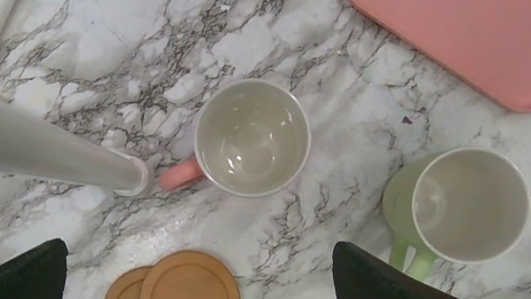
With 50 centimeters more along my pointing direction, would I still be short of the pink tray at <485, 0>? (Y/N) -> N.
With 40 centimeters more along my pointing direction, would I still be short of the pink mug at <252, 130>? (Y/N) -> N.
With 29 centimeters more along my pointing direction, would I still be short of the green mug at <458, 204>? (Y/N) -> N.
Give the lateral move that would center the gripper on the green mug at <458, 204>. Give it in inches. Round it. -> Close to 8 inches right.
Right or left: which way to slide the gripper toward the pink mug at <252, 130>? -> Looks like right.
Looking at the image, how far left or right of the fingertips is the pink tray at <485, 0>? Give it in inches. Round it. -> 10 inches right to line up with the pink tray at <485, 0>.
